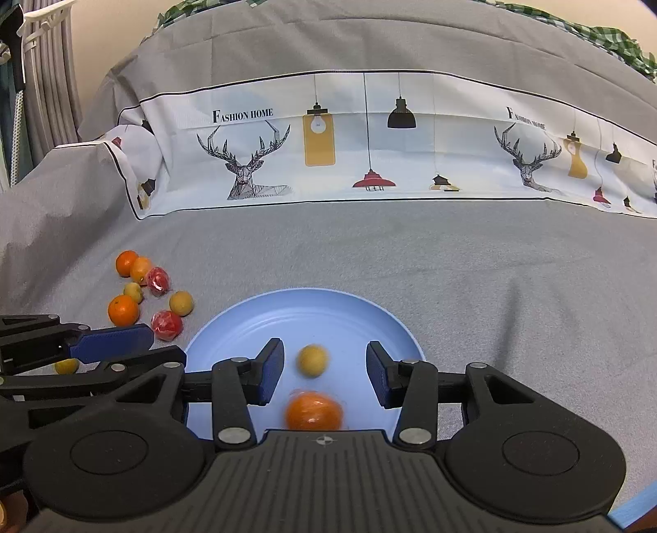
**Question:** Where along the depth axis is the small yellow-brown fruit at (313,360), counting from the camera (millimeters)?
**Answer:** approx. 241 mm

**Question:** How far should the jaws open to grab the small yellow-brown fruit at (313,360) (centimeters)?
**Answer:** approx. 2.6 cm

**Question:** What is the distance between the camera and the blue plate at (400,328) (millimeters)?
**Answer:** approx. 255 mm

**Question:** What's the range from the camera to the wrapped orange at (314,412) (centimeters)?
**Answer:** approx. 17.6 cm

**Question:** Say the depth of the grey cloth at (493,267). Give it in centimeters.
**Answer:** approx. 35.2 cm

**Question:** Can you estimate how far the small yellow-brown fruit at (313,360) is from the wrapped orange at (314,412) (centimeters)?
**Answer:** approx. 6.7 cm

